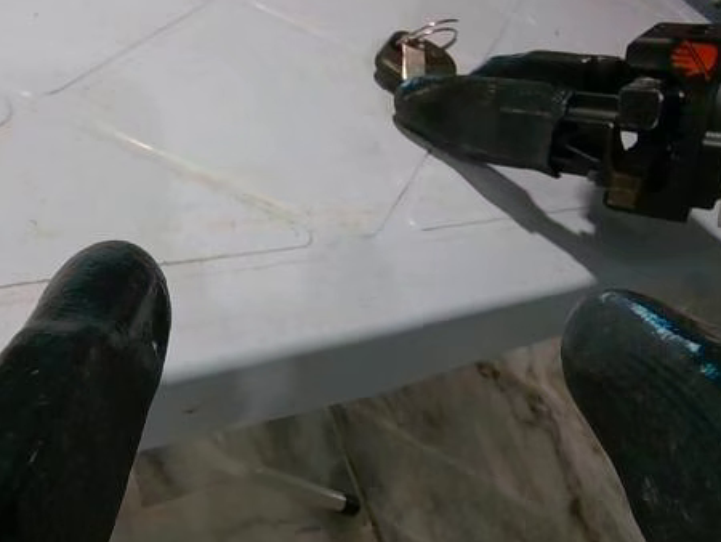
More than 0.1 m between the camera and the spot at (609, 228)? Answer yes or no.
yes
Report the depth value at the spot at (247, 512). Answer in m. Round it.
Estimated at 0.86 m.
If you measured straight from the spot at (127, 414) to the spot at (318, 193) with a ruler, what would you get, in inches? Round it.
~5 in
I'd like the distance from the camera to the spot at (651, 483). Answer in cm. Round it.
About 8 cm from the camera.
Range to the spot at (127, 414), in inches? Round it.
Roughly 3 in from the viewpoint.
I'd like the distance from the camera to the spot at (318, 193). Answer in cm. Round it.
20 cm.
